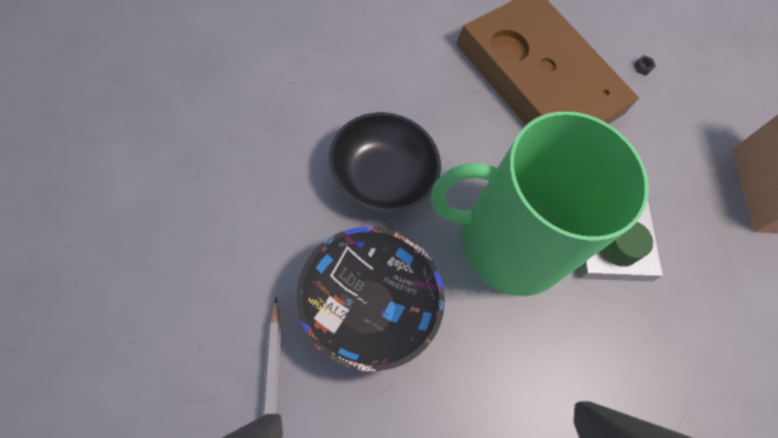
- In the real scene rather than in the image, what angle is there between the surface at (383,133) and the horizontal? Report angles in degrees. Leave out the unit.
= 47
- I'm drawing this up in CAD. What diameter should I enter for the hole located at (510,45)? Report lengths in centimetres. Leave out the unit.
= 3.5
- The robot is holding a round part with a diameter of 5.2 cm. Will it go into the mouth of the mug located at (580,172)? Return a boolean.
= True
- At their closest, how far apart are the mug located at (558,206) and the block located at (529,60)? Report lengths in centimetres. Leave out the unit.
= 4.5
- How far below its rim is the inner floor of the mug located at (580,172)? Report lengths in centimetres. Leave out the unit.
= 11.4
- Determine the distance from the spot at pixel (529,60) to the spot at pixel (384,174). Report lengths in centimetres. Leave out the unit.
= 16.8
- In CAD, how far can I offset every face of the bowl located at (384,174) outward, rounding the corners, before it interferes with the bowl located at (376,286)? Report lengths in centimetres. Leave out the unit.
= 1.7
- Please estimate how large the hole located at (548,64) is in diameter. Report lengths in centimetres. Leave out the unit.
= 1.5
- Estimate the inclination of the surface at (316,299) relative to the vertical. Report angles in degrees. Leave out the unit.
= 45
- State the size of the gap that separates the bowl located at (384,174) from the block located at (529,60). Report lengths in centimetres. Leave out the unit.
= 9.4
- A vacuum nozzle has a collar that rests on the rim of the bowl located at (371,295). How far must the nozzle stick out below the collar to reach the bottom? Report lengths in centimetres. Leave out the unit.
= 2.9
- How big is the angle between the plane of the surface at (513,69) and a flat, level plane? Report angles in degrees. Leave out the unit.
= 1
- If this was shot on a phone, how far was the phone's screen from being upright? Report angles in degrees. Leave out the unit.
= 65
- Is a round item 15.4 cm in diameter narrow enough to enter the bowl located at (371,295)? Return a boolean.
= False
